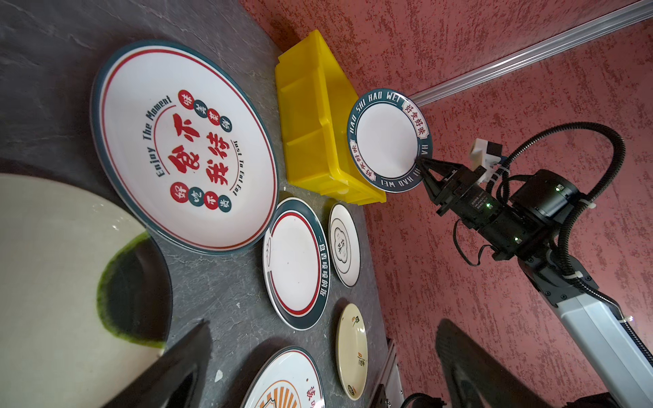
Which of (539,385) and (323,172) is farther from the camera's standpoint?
(539,385)

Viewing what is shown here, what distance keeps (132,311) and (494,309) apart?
2.768 ft

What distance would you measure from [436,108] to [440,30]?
0.923ft

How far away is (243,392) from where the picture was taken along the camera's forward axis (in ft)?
0.77

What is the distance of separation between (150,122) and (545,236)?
20.01 inches

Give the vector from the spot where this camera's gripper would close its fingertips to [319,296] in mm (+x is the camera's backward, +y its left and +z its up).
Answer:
(-292, 6, -96)

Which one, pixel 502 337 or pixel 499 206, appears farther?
pixel 502 337

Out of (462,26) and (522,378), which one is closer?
(462,26)

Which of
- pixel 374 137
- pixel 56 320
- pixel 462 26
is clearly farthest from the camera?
pixel 462 26

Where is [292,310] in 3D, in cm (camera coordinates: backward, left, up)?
(-32.2, 4.4, -14.1)

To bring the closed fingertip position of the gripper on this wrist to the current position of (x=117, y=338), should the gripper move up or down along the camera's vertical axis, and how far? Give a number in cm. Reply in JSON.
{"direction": "down", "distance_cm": 3.5}

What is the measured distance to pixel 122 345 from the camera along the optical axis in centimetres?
15.6

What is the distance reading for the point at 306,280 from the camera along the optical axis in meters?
0.37

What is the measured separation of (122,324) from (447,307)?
80.8 cm

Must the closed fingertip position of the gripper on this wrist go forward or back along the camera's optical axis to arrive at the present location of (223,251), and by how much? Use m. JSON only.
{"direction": "forward", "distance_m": 0.127}

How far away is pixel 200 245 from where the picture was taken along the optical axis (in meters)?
0.20

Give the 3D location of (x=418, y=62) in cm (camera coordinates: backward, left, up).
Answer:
(-63.0, -26.0, 35.9)

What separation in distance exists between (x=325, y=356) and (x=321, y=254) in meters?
0.16

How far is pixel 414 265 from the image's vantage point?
2.544ft

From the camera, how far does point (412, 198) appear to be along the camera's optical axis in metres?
0.79

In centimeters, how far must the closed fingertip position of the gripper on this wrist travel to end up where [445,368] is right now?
4.9

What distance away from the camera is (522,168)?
0.67 m

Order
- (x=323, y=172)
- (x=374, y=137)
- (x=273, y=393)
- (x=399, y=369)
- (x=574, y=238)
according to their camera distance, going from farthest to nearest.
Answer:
(x=399, y=369)
(x=574, y=238)
(x=374, y=137)
(x=323, y=172)
(x=273, y=393)

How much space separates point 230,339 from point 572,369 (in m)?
0.87

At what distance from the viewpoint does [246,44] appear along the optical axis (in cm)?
36.6

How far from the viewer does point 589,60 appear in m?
0.62

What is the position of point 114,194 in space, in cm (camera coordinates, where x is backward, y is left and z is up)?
(-17.3, 15.8, 0.6)
